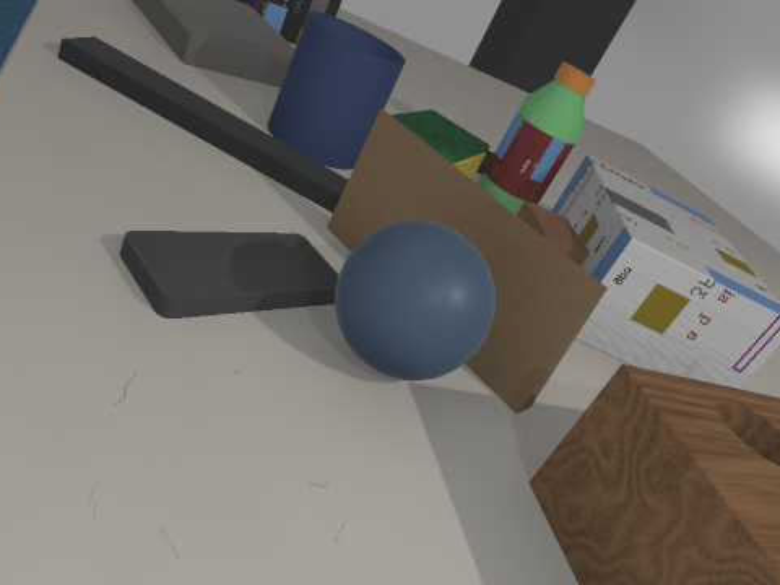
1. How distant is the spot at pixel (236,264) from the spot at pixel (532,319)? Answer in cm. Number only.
13.5
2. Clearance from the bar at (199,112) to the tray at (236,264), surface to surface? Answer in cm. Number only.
6.2
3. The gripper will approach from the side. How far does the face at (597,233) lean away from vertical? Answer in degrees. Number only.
0
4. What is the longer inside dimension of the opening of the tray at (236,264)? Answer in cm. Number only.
8.6
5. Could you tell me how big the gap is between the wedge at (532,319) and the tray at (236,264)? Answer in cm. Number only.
3.5
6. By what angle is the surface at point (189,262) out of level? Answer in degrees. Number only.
0
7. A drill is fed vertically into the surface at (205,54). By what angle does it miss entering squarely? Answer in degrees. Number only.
90
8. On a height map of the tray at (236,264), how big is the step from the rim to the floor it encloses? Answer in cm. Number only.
0.8
